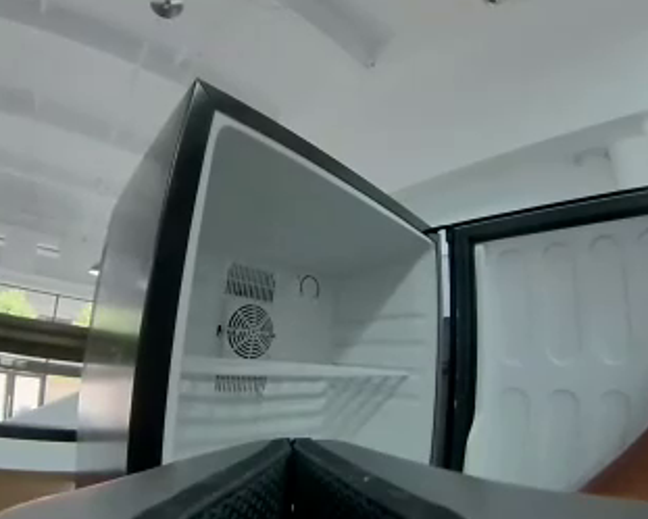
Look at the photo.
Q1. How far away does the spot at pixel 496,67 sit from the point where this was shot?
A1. It's about 2362 millimetres away.

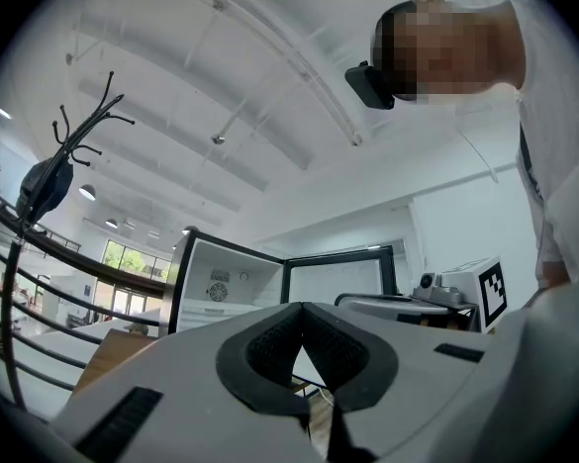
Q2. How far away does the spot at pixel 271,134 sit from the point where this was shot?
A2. It's about 2956 millimetres away.

